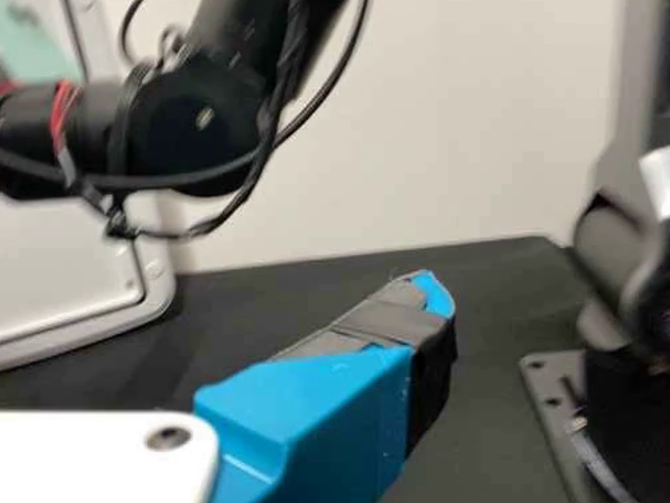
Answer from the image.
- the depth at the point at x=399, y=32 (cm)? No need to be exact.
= 64
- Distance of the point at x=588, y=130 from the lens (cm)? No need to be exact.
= 68
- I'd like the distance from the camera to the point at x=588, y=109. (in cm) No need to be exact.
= 67
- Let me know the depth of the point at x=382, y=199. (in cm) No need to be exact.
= 70
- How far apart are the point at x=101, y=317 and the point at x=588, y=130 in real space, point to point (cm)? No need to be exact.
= 56
